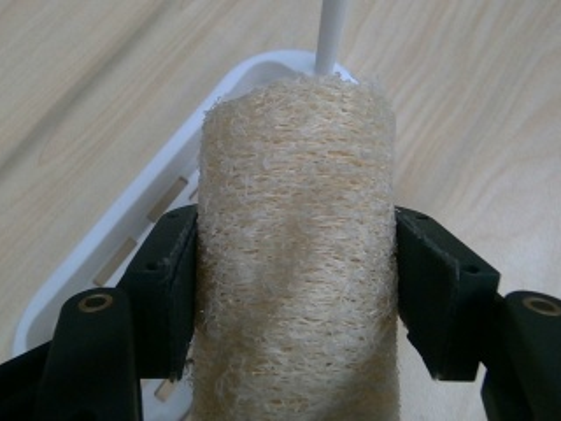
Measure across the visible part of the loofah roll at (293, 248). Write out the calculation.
Physical size ≈ 3.6 cm
Edge pixels: (200, 248), (391, 248)
Apparent size = 391 − 200 = 191 px
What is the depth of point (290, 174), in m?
0.066
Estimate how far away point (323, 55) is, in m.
0.142
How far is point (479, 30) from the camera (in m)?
0.179
